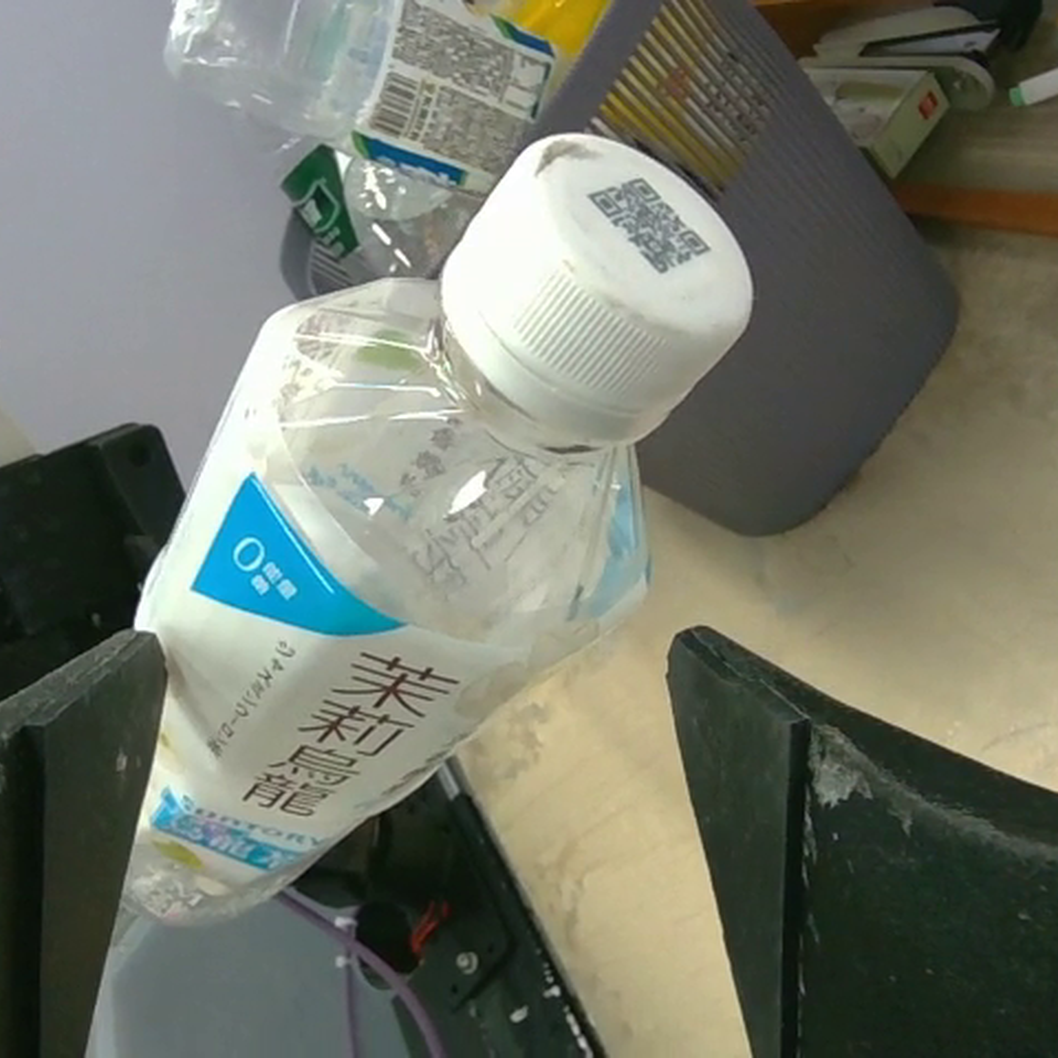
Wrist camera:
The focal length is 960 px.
* **breadth of the white cap seen at [591, 276]:** 2.8 centimetres.
* **camera depth of the bottle seen at [404, 556]:** 10.8 centimetres.
* **the white cap seen at [591, 276] distance from lens:** 8.9 centimetres.
